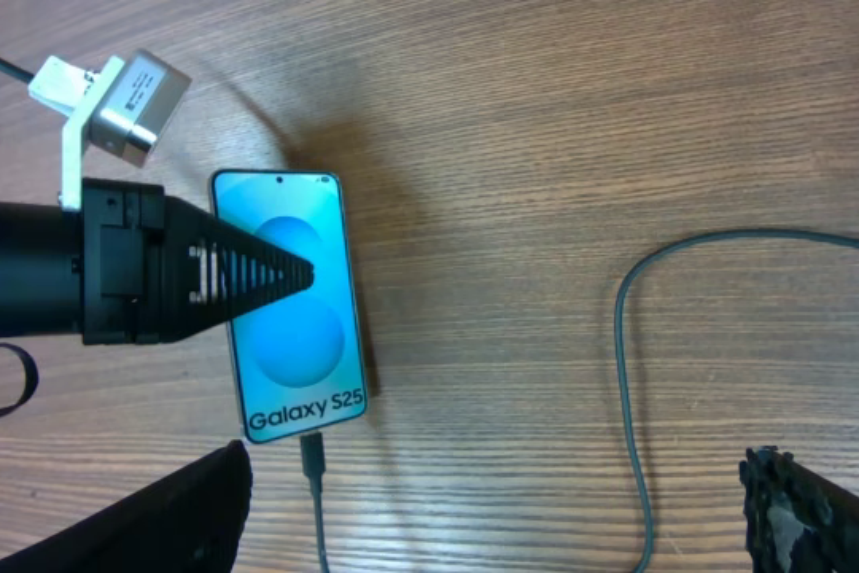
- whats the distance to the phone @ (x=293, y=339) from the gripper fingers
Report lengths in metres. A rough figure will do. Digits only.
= 0.22
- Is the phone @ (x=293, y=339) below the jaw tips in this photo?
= no
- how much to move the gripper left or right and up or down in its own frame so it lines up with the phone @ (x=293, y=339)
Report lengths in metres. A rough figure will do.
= left 0.11, then down 0.07
